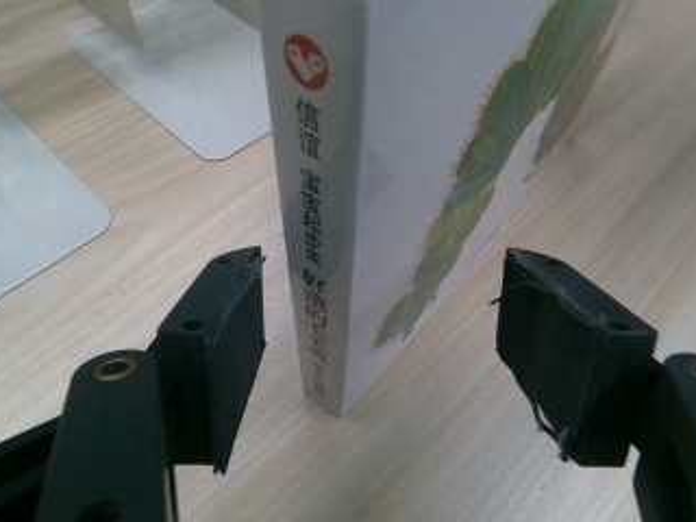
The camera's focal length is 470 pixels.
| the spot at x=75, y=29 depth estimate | 0.263 m |
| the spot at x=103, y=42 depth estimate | 0.256 m |
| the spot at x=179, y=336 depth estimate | 0.068 m |
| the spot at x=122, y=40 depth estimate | 0.258 m |
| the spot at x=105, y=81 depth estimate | 0.238 m |
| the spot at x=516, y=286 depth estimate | 0.096 m |
